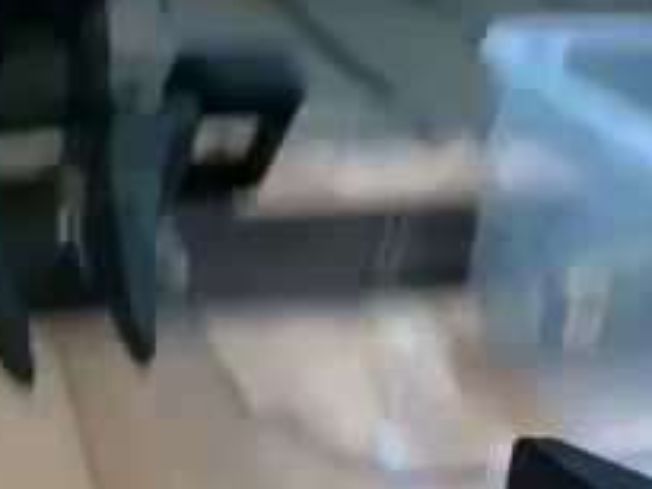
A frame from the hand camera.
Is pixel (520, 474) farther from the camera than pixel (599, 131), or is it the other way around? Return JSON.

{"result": "pixel (599, 131)"}

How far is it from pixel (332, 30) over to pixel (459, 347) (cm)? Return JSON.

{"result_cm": 334.2}

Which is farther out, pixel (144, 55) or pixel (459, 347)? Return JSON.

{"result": "pixel (459, 347)"}

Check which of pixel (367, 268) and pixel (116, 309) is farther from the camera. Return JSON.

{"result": "pixel (367, 268)"}

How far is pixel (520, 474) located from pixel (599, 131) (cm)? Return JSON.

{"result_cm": 30.6}

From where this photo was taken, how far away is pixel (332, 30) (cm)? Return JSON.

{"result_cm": 377.2}

